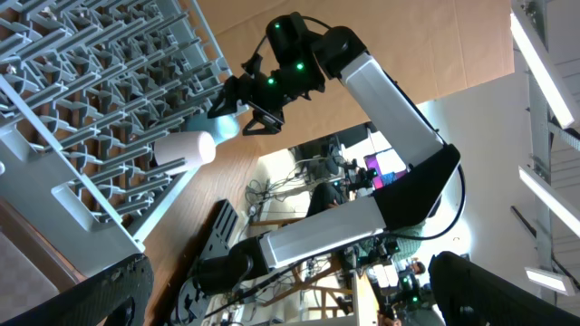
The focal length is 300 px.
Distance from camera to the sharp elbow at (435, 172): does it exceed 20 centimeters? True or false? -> true
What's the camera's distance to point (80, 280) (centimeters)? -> 35.5 centimeters
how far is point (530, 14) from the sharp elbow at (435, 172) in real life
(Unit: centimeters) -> 301.6 centimeters
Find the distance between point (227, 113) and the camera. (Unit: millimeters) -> 503 millimeters
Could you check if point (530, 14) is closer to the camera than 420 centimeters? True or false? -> true
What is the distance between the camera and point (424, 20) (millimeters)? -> 748 millimeters
